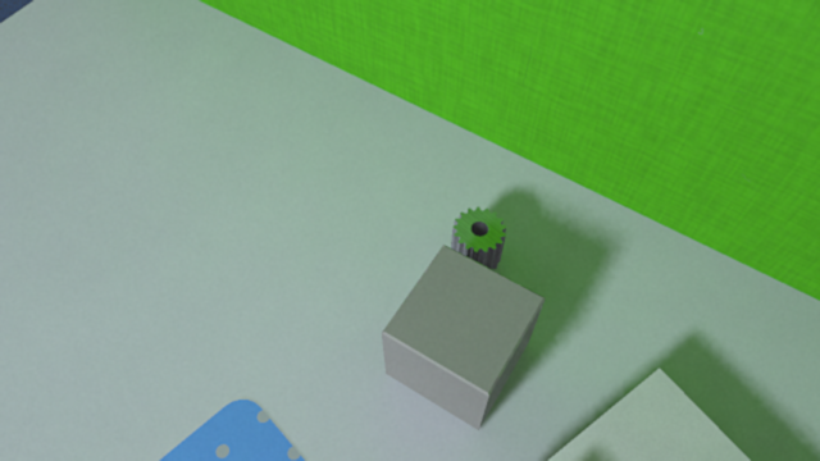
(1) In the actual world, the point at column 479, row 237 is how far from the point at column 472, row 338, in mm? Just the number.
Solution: 61
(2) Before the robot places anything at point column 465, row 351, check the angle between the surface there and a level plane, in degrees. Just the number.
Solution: 0
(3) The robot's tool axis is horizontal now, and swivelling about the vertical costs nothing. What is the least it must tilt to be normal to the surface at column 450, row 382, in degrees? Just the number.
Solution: 0
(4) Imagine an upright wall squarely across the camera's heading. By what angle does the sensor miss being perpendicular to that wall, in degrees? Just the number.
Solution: 32
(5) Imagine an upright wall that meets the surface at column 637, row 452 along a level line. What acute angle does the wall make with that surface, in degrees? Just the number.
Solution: 90
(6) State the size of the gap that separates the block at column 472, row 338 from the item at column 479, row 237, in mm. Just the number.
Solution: 15
